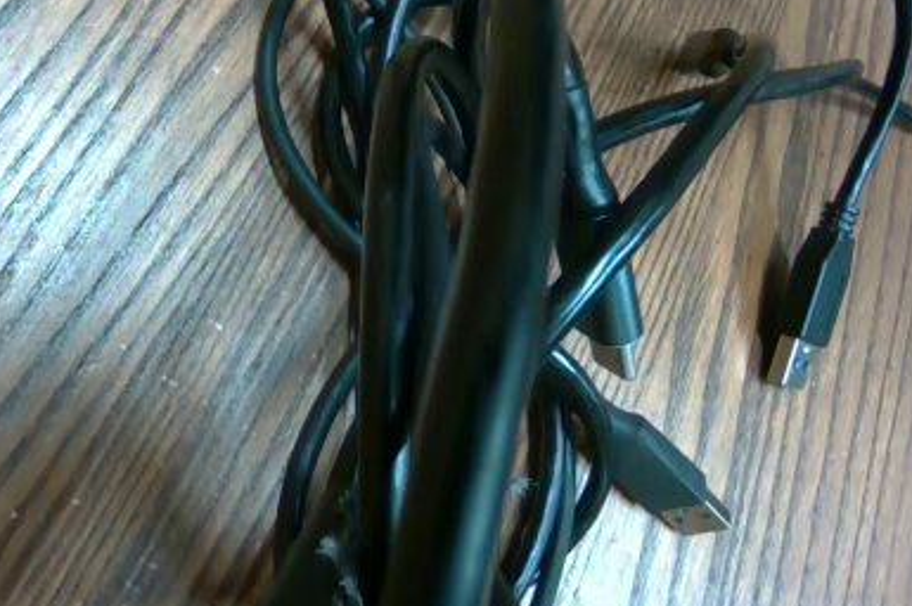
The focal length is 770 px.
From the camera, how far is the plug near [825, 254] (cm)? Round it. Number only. 20
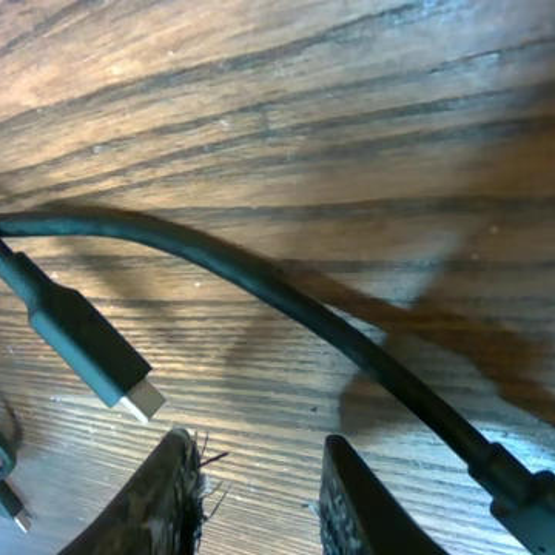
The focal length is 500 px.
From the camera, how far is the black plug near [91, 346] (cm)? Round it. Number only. 9
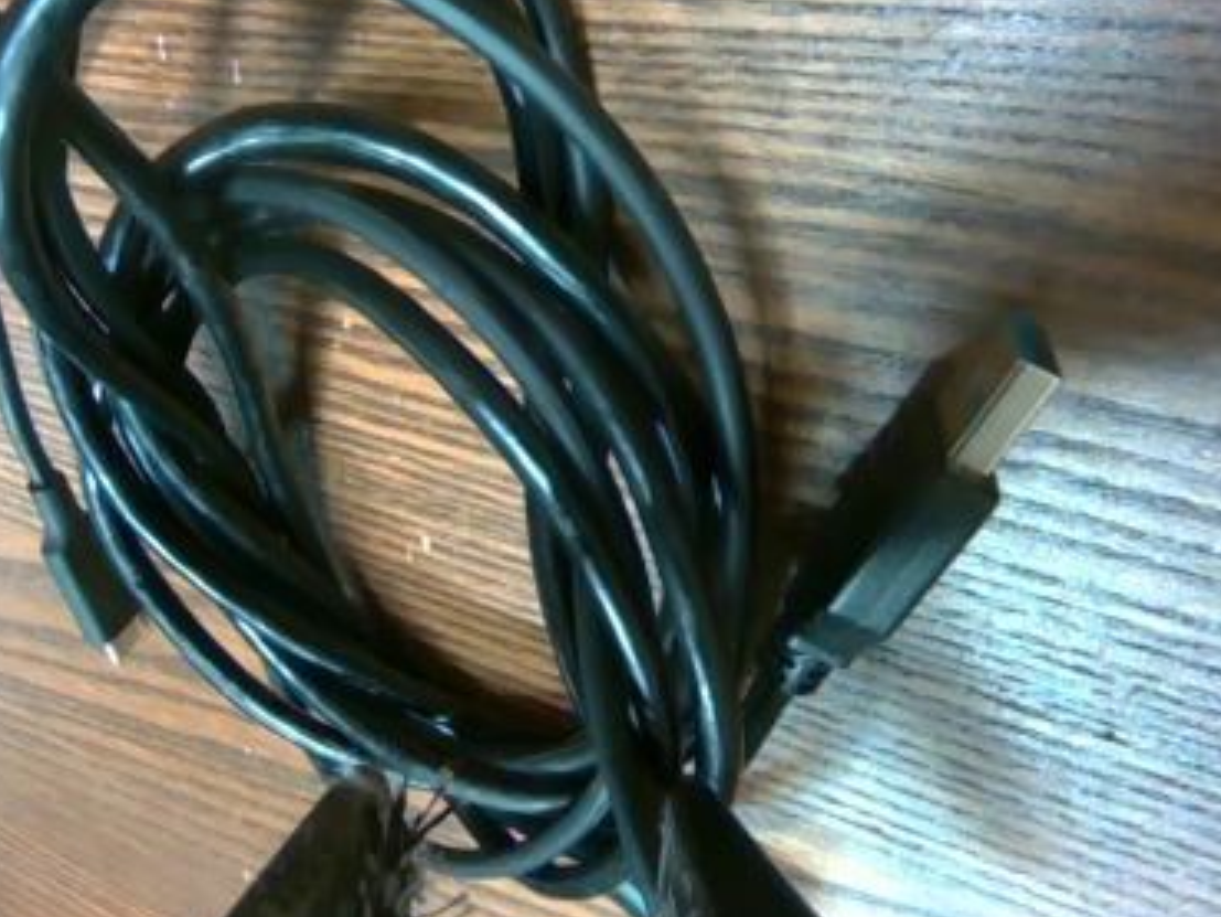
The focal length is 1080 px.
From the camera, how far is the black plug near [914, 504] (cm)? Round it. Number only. 10
